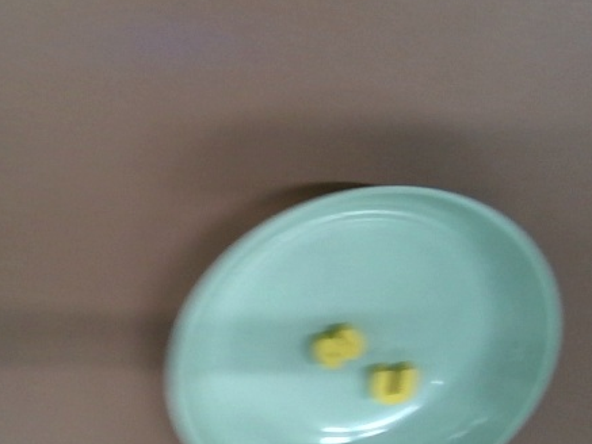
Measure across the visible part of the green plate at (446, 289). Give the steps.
Physical span ~ 19.8 cm
Edges: (167, 374), (560, 322)
Span in the image = sqrt((560 - 167)**2 + (374 - 322)**2) = 396 px
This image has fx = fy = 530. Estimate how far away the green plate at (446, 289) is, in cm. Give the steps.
Distance from the camera = focal length * physical span / span in the image = 530 * 19.8 / 396 = 26.5 cm
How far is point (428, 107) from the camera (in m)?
0.234
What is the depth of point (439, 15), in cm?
21.7
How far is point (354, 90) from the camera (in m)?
0.229
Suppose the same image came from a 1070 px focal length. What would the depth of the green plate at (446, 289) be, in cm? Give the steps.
Distance from the camera = focal length * physical span / span in the image = 1070 * 19.8 / 396 = 53.5 cm
